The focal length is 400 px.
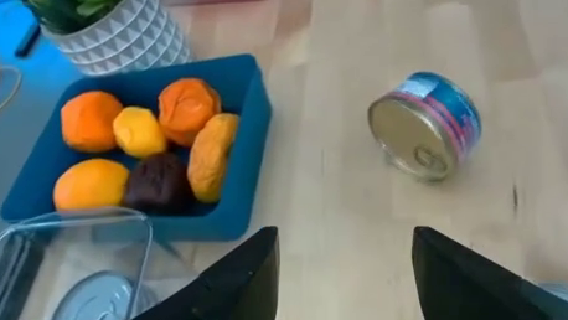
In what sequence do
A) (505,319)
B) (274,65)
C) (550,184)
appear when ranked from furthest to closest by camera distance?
(274,65), (550,184), (505,319)

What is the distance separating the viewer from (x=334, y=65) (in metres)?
0.465

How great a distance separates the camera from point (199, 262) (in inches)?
14.75

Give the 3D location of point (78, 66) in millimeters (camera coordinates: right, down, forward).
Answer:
(-240, -109, 484)

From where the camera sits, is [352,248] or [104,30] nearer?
[352,248]

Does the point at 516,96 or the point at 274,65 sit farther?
the point at 274,65

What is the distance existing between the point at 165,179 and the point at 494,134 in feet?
0.999

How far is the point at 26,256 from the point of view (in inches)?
16.77

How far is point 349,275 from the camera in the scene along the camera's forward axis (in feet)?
1.056

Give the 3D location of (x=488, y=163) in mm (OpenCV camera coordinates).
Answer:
(178, 3, 340)

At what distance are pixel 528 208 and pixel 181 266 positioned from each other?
30.4cm

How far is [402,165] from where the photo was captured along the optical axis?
1.165 ft

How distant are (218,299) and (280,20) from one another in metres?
0.519

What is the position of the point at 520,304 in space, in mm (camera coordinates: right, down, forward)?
(38, 23, 62)

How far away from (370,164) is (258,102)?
12.4 centimetres

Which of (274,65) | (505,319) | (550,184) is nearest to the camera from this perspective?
(505,319)

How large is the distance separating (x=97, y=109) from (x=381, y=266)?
353mm

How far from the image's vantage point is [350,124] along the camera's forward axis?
16.08 inches

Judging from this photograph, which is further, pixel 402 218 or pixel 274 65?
pixel 274 65

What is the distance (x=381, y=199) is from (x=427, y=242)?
0.264 m

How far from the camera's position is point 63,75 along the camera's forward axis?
24.38 inches

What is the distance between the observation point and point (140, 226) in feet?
1.118

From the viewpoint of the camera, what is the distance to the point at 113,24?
442mm
